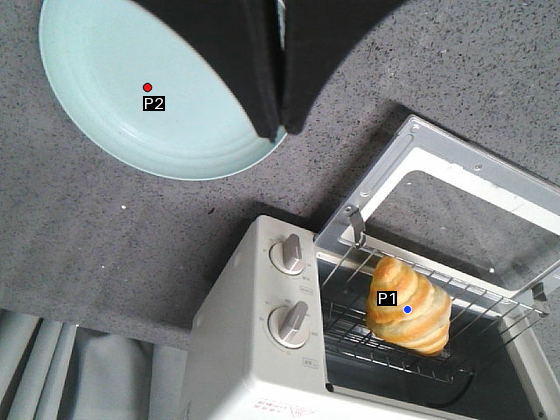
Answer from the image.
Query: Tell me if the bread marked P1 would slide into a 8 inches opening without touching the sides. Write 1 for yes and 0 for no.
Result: 1
